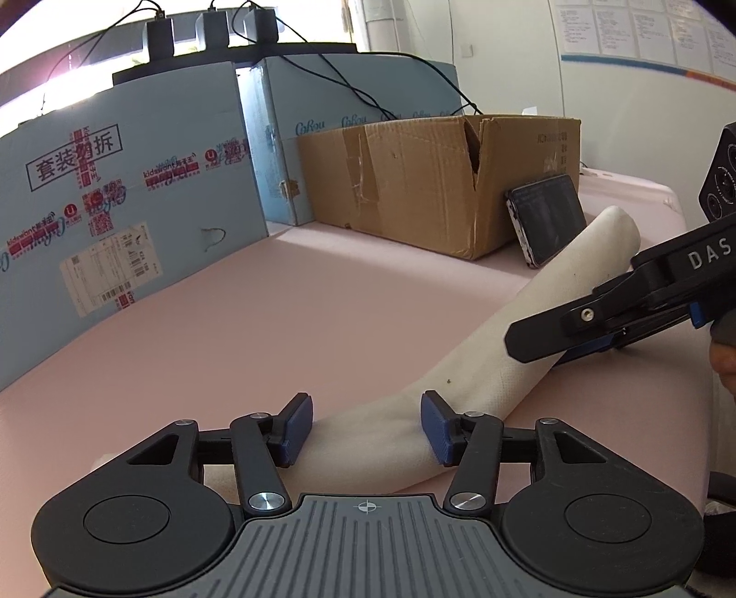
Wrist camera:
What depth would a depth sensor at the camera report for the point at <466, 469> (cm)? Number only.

7.2

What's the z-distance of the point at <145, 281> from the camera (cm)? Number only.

37.2

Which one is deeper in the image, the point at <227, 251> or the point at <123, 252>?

point at <227, 251>

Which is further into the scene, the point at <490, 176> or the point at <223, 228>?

point at <223, 228>

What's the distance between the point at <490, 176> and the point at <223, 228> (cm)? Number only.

34.9

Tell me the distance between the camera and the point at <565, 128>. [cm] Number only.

33.4

